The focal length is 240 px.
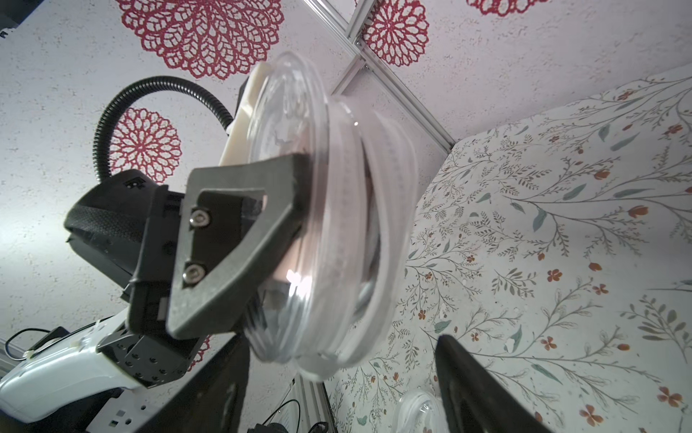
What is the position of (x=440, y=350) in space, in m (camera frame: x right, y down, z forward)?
(0.037, 0.049, 0.091)

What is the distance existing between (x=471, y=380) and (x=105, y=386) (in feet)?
1.072

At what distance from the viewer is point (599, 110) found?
391mm

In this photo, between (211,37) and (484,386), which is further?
(211,37)

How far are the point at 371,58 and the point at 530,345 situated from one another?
2.312 feet

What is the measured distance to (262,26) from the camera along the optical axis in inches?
24.83

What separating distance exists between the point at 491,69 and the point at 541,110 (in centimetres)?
13.8

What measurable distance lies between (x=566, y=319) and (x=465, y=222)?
24.3 centimetres

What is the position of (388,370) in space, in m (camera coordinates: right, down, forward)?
(0.081, 0.261, 0.427)

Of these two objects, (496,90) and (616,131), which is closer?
(616,131)

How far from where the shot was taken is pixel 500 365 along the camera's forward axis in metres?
0.294

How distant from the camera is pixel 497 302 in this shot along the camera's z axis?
13.50 inches

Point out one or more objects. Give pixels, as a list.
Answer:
- clear oval case (329, 210)
- pale coiled cable (379, 224)

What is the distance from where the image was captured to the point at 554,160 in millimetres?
404

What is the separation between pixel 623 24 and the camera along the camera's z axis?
1.169 ft

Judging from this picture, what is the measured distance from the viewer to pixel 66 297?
0.538 metres

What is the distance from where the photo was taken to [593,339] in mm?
242

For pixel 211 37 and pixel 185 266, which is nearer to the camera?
pixel 185 266
